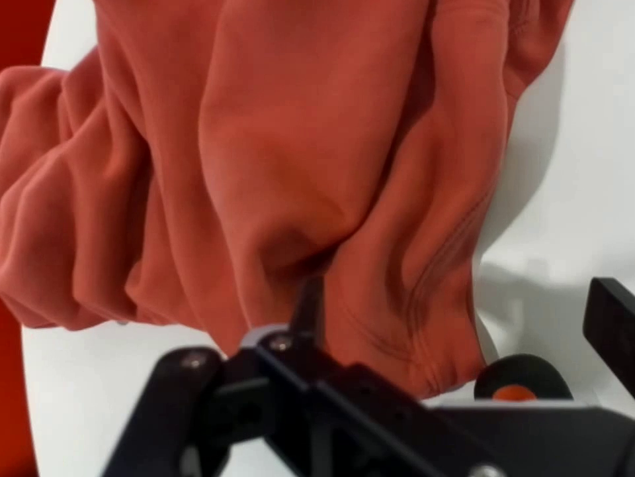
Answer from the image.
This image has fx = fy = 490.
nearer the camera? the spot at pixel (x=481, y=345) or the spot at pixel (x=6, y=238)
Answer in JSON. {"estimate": "spot at pixel (x=481, y=345)"}
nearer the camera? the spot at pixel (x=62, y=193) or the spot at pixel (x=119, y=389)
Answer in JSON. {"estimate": "spot at pixel (x=62, y=193)"}
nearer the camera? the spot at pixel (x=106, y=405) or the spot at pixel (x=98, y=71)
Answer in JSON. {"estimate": "spot at pixel (x=98, y=71)"}
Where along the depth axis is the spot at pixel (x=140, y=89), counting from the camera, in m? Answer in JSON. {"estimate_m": 0.247}
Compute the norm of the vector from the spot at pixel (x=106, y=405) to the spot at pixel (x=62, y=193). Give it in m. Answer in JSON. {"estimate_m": 0.149}
